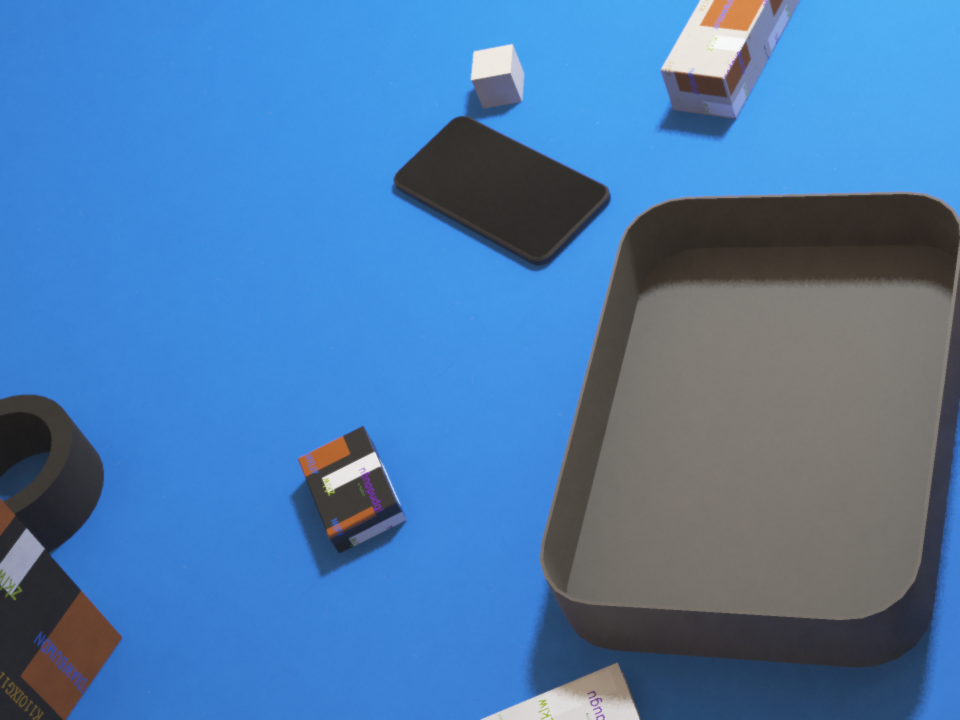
[INFO] shallower of the bin at (x=765, y=431) and the block at (x=497, y=76): the bin
[INFO] viewer distance to the phone at (x=502, y=189): 1.37 m
[INFO] the box at (x=351, y=489) depth estimate: 1.22 m
